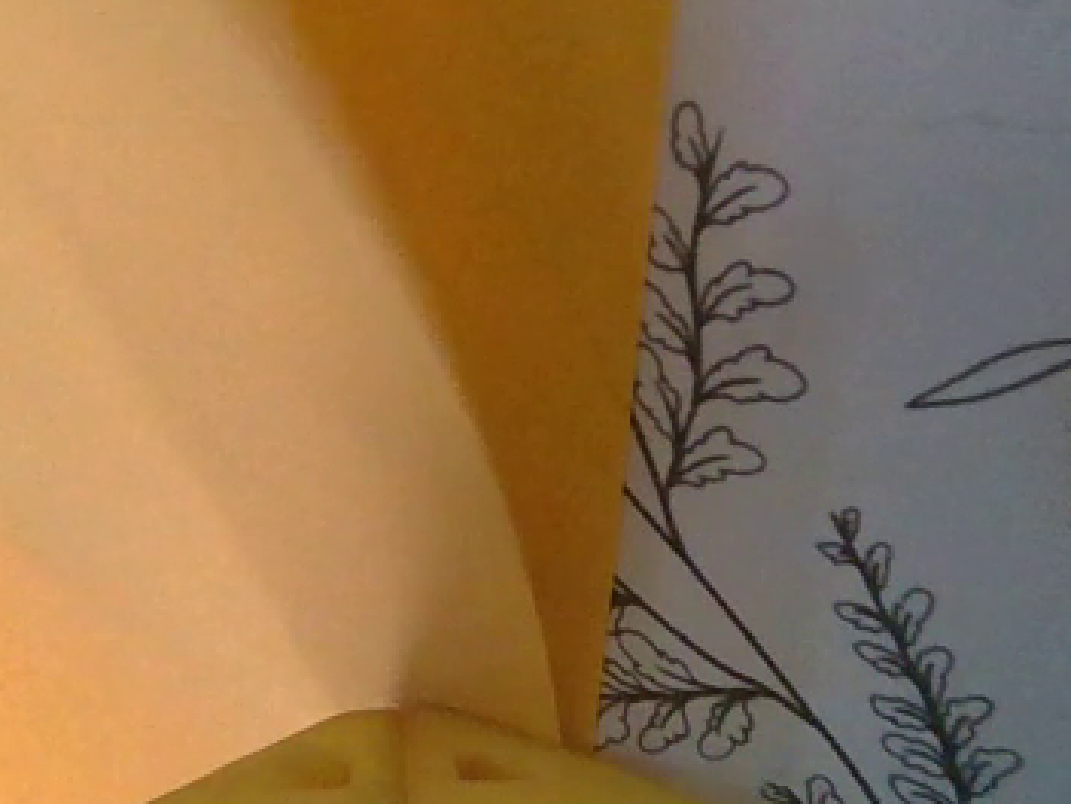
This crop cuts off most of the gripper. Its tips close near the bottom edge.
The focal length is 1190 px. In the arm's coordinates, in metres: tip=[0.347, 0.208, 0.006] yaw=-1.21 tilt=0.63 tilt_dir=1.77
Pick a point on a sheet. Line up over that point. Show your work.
Sheet: pixel (171, 196)
Spot straight below the gripper: (410, 765)
Error right in the image ≈ -0.020 m
Error up in the image ≈ 0.044 m
Image right, in the arm's axes = (cos(yaw), sin(yaw)) = (cos(-1.21), sin(-1.21)) = (0.353, -0.936)
Image up, in the arm's axes = (-sin(yaw), cos(yaw)) = (0.936, 0.353)
Move = error right * image right + error up * image up = -0.020 * (0.353, -0.936) + 0.044 * (0.936, 0.353) = (0.034, 0.034) m
New position = tip + move = (0.347, 0.208) + (0.034, 0.034) = (0.381, 0.242) m
Length of the move = sqrt(0.034^2 + 0.034^2) = 0.048 m
Lined up already (within 0.02 m)? 0.048 >= 0.02, so no
